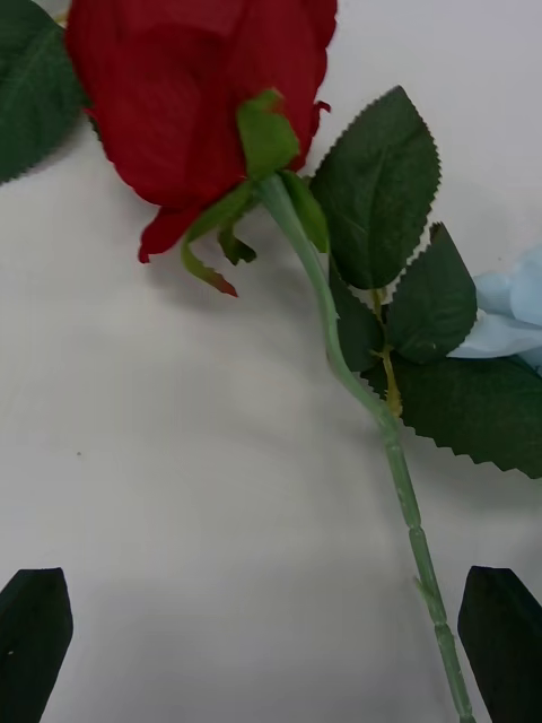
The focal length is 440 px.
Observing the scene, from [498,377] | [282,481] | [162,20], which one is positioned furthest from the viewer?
[282,481]

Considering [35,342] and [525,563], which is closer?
[35,342]

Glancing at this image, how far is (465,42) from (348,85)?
6.9 centimetres

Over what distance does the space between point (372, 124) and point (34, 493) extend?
0.169 m

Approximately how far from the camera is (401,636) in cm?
16.6

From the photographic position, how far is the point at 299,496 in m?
0.165

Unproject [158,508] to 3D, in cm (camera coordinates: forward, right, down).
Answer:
(15.4, -3.8, 5.1)

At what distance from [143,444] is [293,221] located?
3.59 inches

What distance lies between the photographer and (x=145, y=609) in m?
0.149

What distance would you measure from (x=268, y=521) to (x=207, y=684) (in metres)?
0.057

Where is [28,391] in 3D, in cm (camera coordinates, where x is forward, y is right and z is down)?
(15.1, -8.2, 1.0)

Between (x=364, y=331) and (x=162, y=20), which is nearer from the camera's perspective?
(x=162, y=20)

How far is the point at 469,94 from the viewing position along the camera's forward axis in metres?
0.206

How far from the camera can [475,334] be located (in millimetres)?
151

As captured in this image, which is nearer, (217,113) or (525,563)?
(217,113)

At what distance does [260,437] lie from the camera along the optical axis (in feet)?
0.541

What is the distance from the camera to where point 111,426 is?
0.155 metres

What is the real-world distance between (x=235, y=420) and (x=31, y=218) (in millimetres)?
104

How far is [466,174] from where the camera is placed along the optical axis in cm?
20.0

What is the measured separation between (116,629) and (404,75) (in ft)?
0.831

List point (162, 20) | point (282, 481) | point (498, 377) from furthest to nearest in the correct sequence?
point (282, 481) > point (498, 377) > point (162, 20)

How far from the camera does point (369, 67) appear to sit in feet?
0.644

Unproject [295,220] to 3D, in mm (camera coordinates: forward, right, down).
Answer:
(140, 8, -44)
